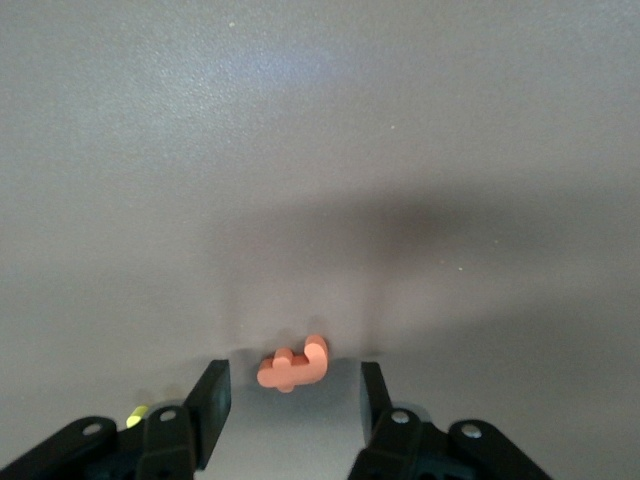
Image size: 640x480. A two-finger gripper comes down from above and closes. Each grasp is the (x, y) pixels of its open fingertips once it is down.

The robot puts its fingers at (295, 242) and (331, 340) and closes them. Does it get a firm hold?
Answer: No

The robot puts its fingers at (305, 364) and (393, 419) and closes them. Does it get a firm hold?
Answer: No

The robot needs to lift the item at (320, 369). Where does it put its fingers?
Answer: [[275, 323], [315, 397]]

